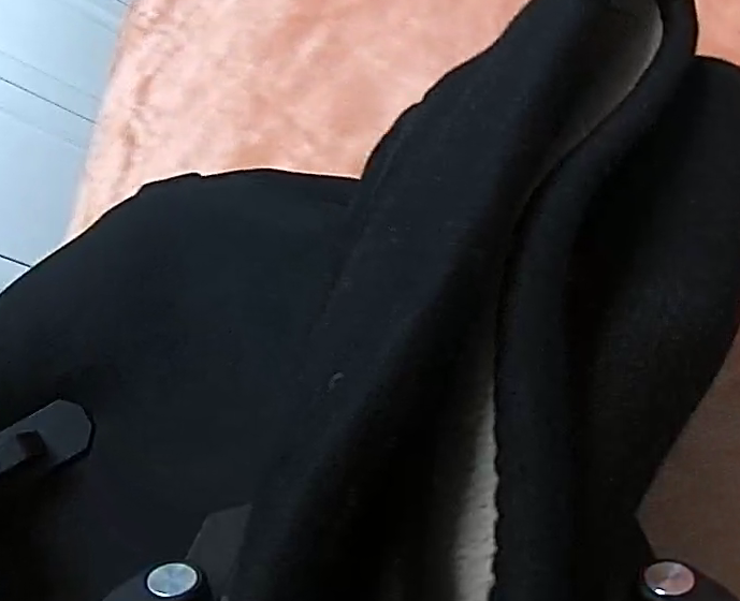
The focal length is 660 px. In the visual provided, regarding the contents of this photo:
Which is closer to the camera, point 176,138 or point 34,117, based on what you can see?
point 176,138

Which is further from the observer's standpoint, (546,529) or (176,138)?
(176,138)

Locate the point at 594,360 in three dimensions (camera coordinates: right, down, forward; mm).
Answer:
(32, 9, 91)

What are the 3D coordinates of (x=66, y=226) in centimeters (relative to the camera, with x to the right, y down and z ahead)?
(-66.4, -15.5, 133.2)

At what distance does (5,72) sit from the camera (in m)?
1.263

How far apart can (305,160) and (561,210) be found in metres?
0.355

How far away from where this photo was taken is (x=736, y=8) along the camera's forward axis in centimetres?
24.1

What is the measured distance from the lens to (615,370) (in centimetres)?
9.1

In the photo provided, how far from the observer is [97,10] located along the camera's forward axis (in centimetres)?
148.8

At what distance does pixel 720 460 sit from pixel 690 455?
0.011 metres

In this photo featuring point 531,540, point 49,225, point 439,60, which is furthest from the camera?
point 49,225

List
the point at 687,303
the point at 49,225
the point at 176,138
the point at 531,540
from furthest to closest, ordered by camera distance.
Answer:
the point at 49,225, the point at 176,138, the point at 687,303, the point at 531,540

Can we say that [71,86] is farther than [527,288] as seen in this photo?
Yes

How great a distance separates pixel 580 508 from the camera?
3.04 inches

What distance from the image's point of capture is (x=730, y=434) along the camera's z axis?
197mm

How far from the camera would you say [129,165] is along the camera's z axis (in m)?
0.655

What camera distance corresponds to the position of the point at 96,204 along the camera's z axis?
693mm

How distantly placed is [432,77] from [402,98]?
0.023 meters

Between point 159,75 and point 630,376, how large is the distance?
705mm

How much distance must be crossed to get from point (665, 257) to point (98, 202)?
2.280 ft

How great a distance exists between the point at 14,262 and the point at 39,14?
62.5 cm

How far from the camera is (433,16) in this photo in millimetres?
385

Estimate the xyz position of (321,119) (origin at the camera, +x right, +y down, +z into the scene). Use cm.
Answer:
(-3.3, -12.1, 43.4)
